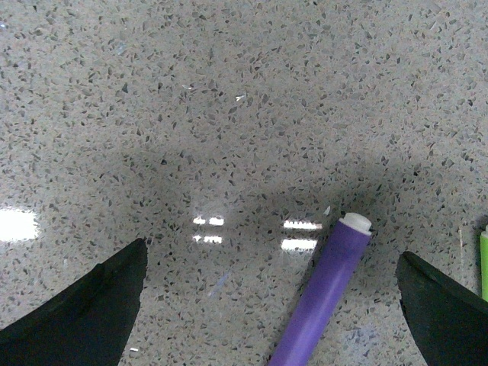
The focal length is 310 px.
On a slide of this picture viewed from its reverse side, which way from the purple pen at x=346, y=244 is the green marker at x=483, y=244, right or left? Left.
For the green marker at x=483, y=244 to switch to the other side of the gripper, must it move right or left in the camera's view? Left.
